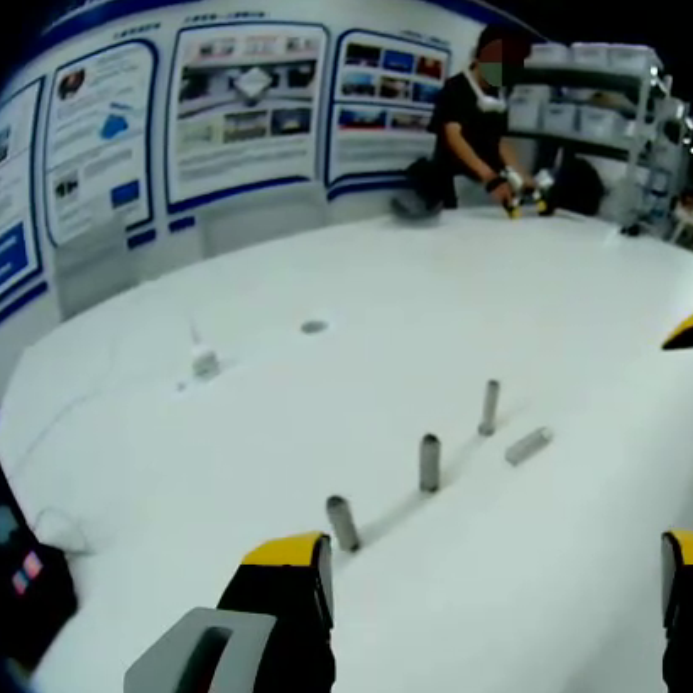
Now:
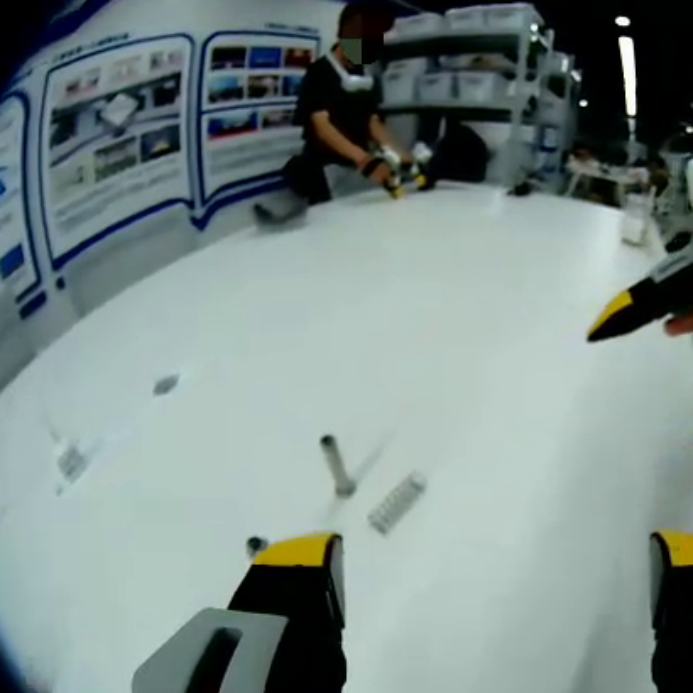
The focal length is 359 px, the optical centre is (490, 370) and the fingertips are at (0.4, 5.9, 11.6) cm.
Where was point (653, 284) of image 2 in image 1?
out of view
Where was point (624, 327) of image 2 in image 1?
[691, 342]
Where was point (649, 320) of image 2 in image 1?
out of view
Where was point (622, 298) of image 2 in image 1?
out of view
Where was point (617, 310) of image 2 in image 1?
[687, 328]
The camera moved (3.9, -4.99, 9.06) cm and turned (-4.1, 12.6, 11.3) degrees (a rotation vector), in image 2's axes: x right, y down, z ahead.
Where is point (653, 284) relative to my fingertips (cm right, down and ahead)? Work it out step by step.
Same point in image 1: out of view, so can't triangulate
Depth ≈ 23.9 cm
Right of the camera ≈ 11.9 cm
Down from the camera ≈ -6.2 cm
Offset = (right, down, depth) − fingertips = (11.9, -6.2, 23.9) − (0.4, 5.9, 11.6) = (11.5, -12.1, 12.3) cm
Between the fingers? no
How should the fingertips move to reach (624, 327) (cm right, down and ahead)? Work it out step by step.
Same point in image 1: (691, 342)
Lens distortion: too large to triangulate
Depth ≈ 25.4 cm
Right of the camera ≈ 10.0 cm
Down from the camera ≈ -3.2 cm
Offset = (right, down, depth) − fingertips = (10.0, -3.2, 25.4) − (0.4, 5.9, 11.6) = (9.6, -9.1, 13.8) cm
Between the fingers? no
